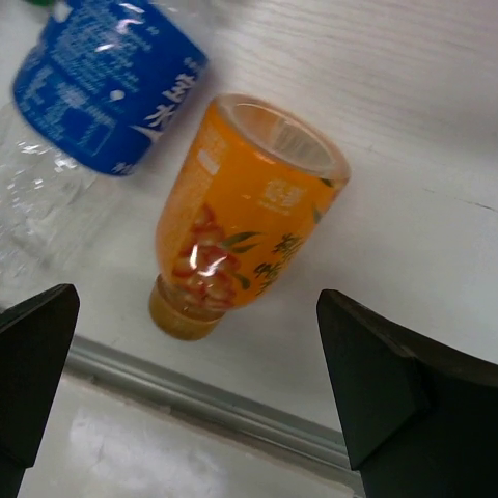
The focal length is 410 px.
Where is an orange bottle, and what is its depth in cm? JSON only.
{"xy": [260, 176], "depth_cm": 14.0}
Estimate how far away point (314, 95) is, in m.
0.195
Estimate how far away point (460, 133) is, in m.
0.187
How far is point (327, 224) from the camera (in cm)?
21.4
